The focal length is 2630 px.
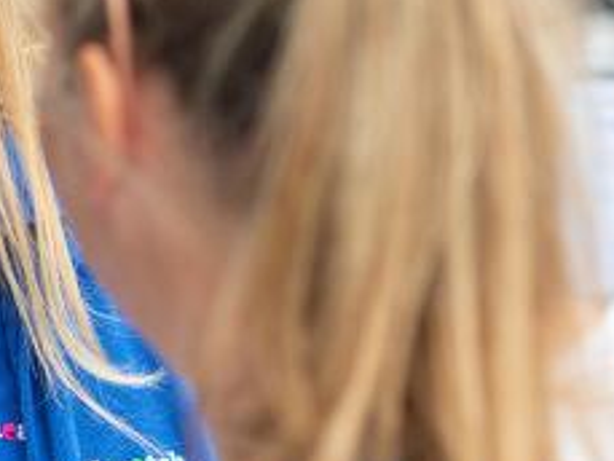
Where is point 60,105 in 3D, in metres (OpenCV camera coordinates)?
(-0.14, -0.07, 1.46)

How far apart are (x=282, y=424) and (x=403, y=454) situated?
0.06 meters

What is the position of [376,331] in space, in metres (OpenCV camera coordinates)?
(0.03, 0.05, 1.30)

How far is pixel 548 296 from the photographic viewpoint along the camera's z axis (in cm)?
135

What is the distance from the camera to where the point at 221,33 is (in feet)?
4.41

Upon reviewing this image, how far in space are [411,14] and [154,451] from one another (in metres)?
1.01

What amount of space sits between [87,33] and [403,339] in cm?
26

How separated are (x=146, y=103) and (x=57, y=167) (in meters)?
0.11

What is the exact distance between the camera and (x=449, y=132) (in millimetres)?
1298

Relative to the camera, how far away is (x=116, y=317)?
7.46 ft

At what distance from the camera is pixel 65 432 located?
218cm

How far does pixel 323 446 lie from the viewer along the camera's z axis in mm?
1297

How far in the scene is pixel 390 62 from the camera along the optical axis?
1287mm

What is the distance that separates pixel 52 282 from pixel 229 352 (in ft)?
2.87

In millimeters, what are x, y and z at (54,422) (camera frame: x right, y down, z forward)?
(-209, 159, 2181)

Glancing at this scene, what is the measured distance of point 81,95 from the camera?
1.43 metres

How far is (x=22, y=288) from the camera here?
2.23 metres

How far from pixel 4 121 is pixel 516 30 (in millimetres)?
1083
